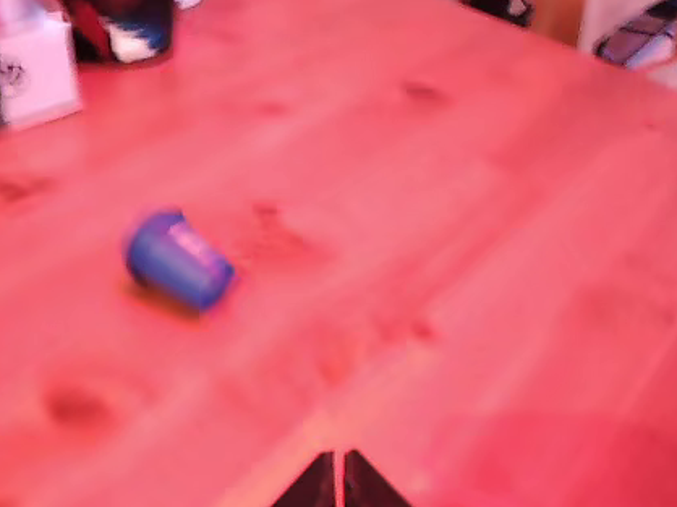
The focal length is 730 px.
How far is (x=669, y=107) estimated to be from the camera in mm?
541

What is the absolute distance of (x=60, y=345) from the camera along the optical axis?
0.29 meters

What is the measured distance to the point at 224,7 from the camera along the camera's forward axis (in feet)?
1.89

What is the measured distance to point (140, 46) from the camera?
476 mm

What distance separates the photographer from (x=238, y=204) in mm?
383

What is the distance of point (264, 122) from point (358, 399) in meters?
0.22

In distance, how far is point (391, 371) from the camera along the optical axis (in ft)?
1.01

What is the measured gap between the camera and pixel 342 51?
1.784ft

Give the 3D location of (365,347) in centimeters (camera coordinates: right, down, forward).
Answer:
(1.2, 4.1, 31.6)

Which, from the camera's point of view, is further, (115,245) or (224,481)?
(115,245)

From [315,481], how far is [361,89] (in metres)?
0.42

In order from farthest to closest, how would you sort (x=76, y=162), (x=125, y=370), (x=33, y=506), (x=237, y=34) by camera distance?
(x=237, y=34)
(x=76, y=162)
(x=125, y=370)
(x=33, y=506)

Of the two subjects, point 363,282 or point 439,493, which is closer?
point 439,493

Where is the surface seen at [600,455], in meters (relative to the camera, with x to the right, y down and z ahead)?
(0.103, 0.080, 0.288)

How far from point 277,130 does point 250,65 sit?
83 mm

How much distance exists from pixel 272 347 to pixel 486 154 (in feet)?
0.70

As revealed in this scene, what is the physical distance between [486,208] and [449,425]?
160mm

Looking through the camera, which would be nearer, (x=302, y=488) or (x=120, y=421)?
(x=302, y=488)

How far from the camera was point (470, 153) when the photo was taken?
1.495 feet

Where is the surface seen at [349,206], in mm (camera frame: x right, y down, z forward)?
(6, -25, 396)

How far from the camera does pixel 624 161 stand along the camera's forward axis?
0.47 metres

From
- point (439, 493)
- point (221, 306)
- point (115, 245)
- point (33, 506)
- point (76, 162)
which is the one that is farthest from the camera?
point (76, 162)

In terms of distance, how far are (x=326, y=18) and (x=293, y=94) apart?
128mm
